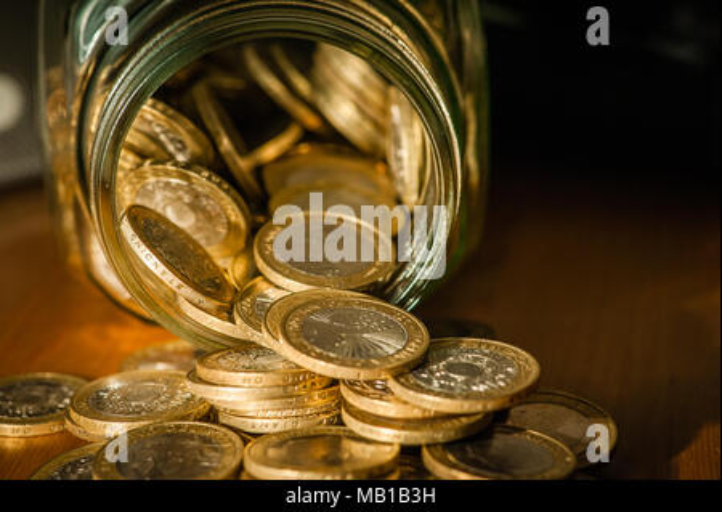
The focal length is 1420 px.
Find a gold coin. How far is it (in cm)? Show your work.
Position in the image: (320, 456)
Edges: (246, 456), (397, 456)
Size in the image = 397 - 246 = 151 px
Physical size: about 2.8 cm
Distance from the camera = focal length * physical size / size in the image = 1420 * 2.8 / 151 = 26.3 cm
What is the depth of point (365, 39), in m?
0.298
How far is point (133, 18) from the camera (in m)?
0.306
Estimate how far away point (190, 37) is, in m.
0.296
